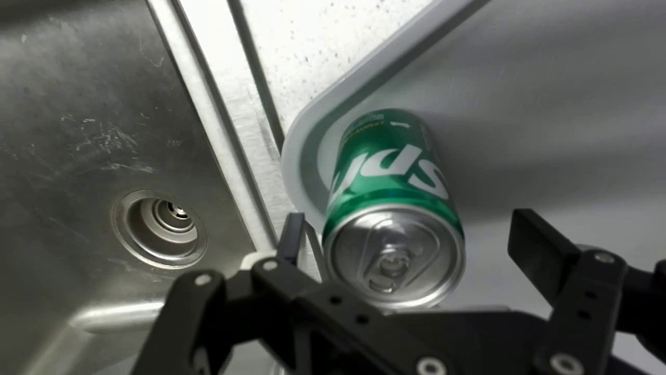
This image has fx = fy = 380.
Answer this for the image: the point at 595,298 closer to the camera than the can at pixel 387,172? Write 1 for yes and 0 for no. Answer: 1
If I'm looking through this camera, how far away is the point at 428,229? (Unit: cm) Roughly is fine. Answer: It's 14 centimeters away.
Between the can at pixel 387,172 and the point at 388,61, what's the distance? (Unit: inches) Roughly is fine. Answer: approx 3 inches
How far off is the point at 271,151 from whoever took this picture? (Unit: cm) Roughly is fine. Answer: Roughly 24 centimeters from the viewpoint.
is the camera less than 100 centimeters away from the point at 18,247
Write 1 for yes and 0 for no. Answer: 1
